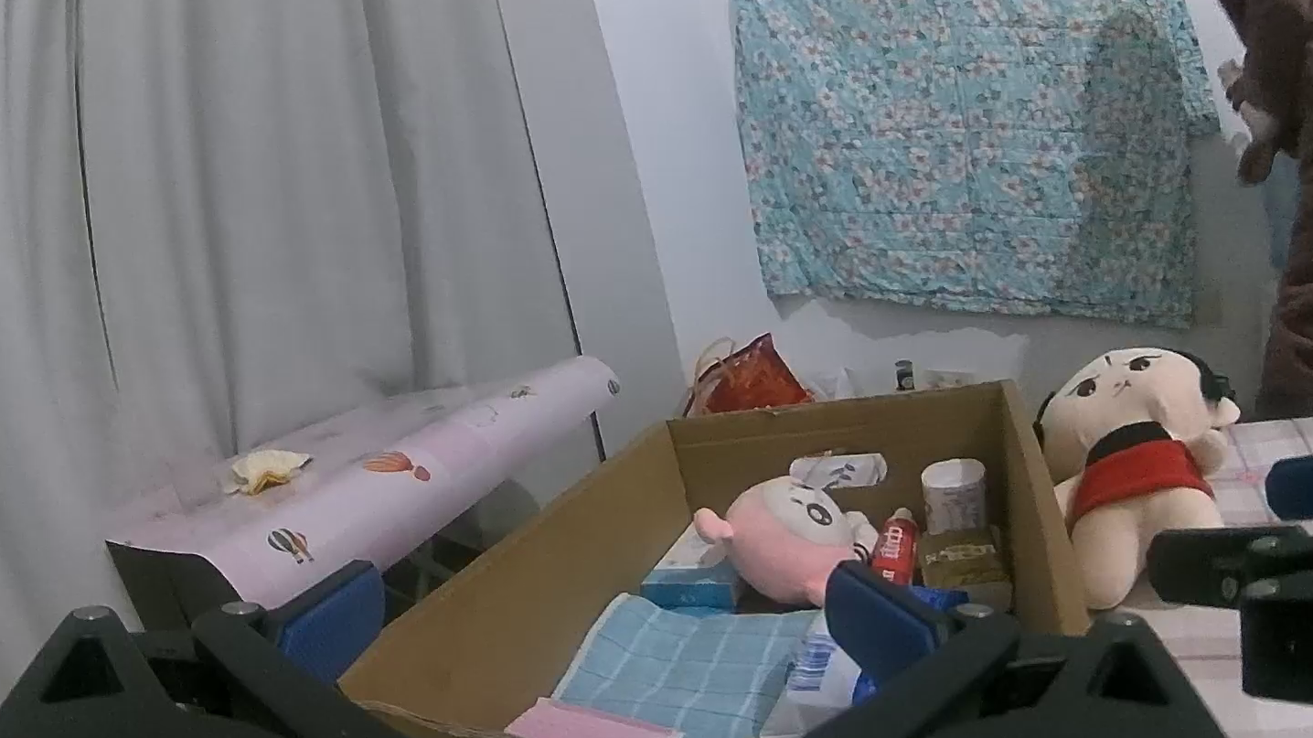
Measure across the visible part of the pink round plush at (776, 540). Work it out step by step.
Actual size ≈ 7.7 cm
Edges: (741, 576), (825, 492)
Apparent size = √((825 − 741)² + (576 − 492)²) = 119 px
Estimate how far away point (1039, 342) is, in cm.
144.5
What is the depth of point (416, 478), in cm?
81.1
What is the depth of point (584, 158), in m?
1.430
